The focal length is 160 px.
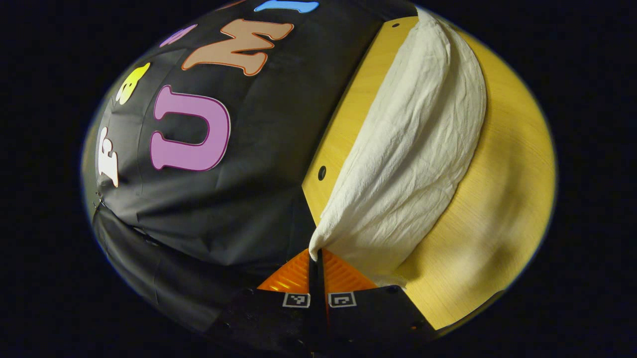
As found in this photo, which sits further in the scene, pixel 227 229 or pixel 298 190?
pixel 298 190

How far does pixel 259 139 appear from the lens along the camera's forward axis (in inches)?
18.15

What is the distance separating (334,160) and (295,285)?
442mm

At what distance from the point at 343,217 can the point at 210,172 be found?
0.491m

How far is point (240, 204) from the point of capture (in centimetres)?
53.4

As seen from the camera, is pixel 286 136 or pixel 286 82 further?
pixel 286 136

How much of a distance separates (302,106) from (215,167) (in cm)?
36.2

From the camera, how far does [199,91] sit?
29.1cm

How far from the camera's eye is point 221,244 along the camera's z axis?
1.663 feet

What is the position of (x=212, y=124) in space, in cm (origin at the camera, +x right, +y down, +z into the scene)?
(-30.9, -19.0, 36.0)

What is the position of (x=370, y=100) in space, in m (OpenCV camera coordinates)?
(0.145, -0.260, 0.374)

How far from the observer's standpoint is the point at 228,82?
0.316 metres

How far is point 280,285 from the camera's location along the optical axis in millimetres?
75

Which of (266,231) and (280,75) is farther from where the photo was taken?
(266,231)

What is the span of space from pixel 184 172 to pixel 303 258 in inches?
20.56

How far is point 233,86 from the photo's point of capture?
13.05 inches

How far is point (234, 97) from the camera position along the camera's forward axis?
0.351 metres
